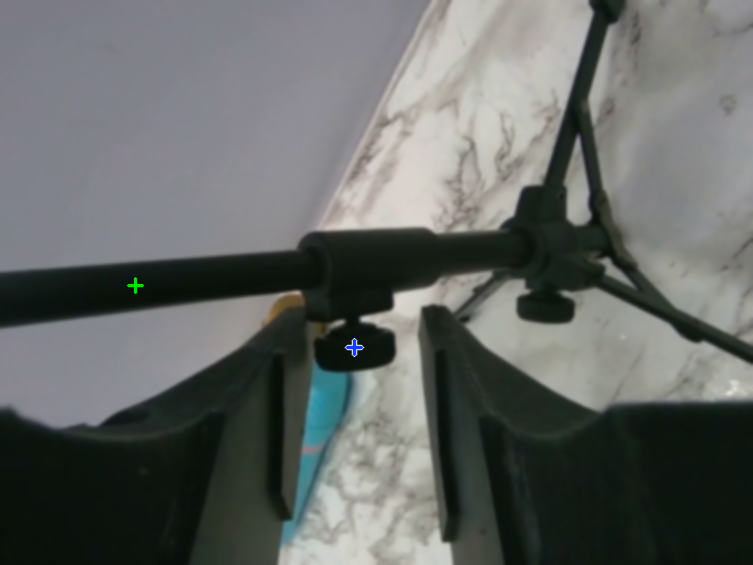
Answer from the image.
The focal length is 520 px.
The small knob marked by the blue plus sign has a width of 1.4 cm.
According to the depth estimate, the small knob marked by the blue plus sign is 13.3 cm from the camera.
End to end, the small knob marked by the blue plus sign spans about 2.1 cm.
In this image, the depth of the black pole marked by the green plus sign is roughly 10.4 cm.
